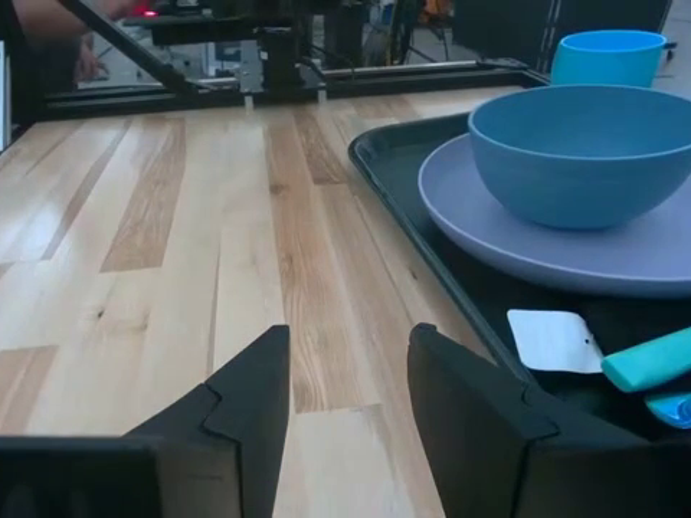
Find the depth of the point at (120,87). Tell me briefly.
Its depth is about 69.5 centimetres.
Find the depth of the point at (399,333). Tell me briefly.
Its depth is about 28.7 centimetres.
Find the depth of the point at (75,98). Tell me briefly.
Its depth is about 66.4 centimetres.
